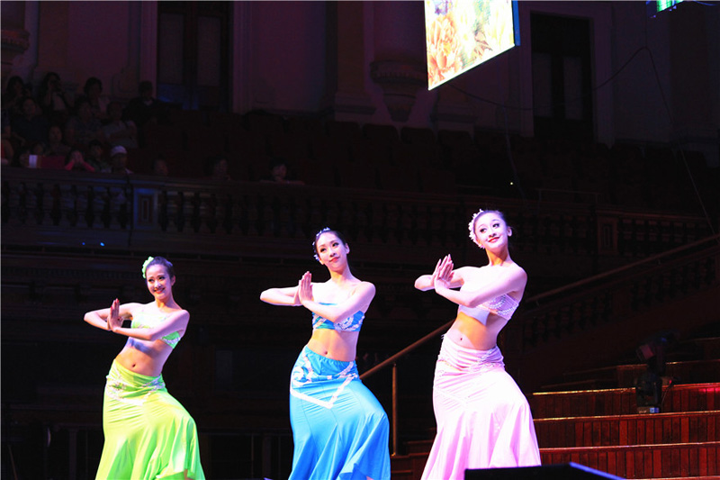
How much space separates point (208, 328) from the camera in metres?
9.54

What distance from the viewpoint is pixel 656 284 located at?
32.8 ft

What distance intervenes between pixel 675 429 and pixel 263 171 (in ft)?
17.1

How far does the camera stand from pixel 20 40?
38.0ft

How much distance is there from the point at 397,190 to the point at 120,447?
5194 mm

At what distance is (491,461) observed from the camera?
4.85 meters

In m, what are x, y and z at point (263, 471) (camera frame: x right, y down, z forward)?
(-0.89, 2.13, 9.61)

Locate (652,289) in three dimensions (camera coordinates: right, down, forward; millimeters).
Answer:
(2782, 472, 9938)

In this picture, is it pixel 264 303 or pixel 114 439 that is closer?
pixel 114 439

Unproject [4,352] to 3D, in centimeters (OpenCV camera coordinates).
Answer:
(-310, 98, 911)

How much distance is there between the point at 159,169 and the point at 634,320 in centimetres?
464

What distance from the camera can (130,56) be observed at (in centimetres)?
1265

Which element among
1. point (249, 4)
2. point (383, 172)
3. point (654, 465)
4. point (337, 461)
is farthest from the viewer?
point (249, 4)

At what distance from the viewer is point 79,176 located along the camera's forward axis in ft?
30.2

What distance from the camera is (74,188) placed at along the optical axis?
30.1ft

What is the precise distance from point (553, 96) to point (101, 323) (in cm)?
1023

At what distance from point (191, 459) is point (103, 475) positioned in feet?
1.56

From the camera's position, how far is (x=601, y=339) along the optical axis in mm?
9555

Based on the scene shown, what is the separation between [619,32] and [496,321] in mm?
10959

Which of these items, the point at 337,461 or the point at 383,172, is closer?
the point at 337,461

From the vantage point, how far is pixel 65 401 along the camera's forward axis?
30.8 ft

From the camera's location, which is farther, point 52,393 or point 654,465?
point 52,393

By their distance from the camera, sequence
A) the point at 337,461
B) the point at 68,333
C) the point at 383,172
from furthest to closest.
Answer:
the point at 383,172
the point at 68,333
the point at 337,461
